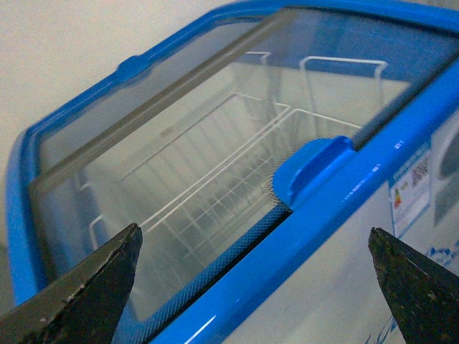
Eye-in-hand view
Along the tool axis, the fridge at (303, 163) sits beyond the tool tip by 0.133 m.
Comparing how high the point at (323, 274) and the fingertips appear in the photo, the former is lower.
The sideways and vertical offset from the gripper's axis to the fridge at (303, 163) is 0.053 m right and 0.040 m down.
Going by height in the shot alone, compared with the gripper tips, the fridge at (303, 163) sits higher.
